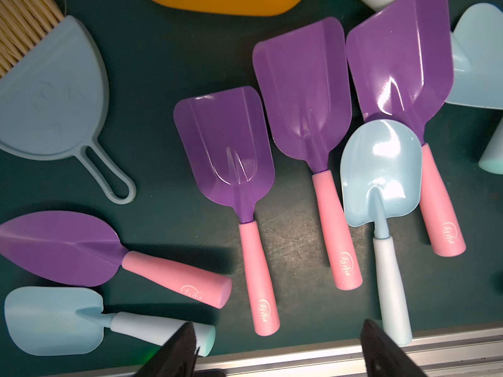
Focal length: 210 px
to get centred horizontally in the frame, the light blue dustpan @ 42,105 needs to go right.
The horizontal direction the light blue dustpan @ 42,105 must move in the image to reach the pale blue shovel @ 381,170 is right.
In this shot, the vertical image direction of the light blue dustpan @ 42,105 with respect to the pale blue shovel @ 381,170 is up.
